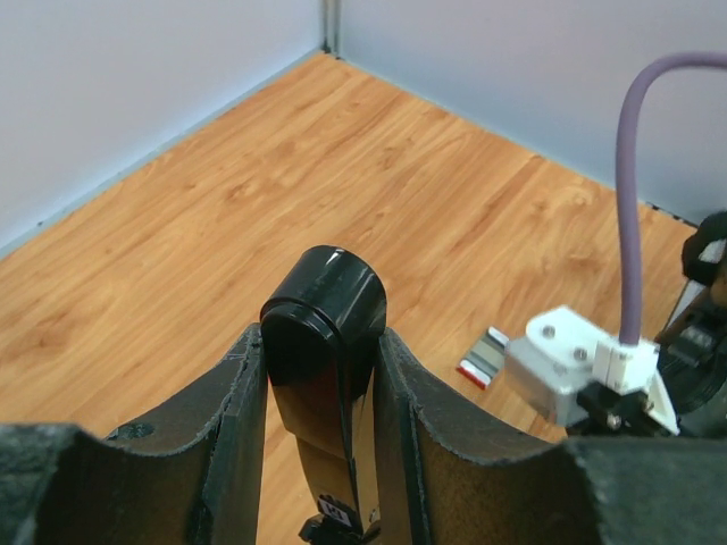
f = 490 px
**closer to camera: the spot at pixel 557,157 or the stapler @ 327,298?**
The stapler @ 327,298 is closest.

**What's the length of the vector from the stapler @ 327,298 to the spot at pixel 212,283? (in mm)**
Roughly 519 mm.

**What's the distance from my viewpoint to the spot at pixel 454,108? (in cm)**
Estimated at 90.0 cm.

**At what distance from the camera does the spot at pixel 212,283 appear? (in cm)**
Estimated at 60.7 cm.

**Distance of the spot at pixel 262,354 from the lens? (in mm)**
118 mm or so.

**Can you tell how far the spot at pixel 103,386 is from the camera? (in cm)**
About 51.7 cm.

